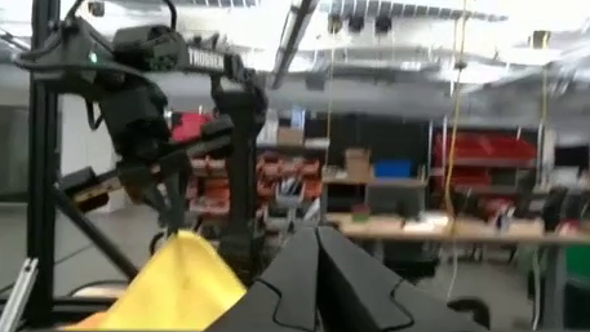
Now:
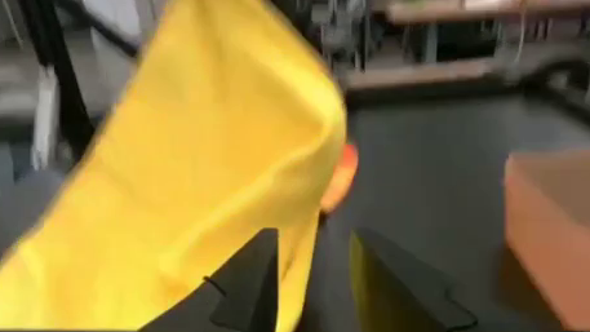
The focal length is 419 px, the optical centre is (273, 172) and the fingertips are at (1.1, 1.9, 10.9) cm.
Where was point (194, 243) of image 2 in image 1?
out of view
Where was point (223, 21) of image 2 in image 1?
[192, 267]
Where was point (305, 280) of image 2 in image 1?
out of view
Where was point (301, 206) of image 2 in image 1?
out of view
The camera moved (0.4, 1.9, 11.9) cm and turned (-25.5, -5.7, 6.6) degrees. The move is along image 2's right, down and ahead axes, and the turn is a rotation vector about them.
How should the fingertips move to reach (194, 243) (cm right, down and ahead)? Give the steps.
Same point in image 1: out of view, so can't triangulate
Depth by eye ≈ 30.2 cm
Right of the camera = (x − centre x) × depth ÷ focal length = (194 − 273) × 30.2 ÷ 419 = -5.7 cm
Down from the camera = (y − centre y) × depth ÷ focal length = (243 − 172) × 30.2 ÷ 419 = 5.1 cm
From the fingertips = (right, down, depth) − fingertips = (-5.7, 5.1, 30.2) − (1.1, 1.9, 10.9) = (-6.8, 3.2, 19.3) cm
Is that point where the fingertips would close? no
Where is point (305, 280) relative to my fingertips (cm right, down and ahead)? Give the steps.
Same point in image 1: out of view, so can't triangulate
Depth by eye ≈ 29.5 cm
Right of the camera = (x − centre x) × depth ÷ focal length = (305 − 273) × 29.5 ÷ 419 = 2.3 cm
Down from the camera = (y − centre y) × depth ÷ focal length = (280 − 172) × 29.5 ÷ 419 = 7.6 cm
From the fingertips = (right, down, depth) − fingertips = (2.3, 7.6, 29.5) − (1.1, 1.9, 10.9) = (1.2, 5.7, 18.6) cm
Is that point where the fingertips would close? no
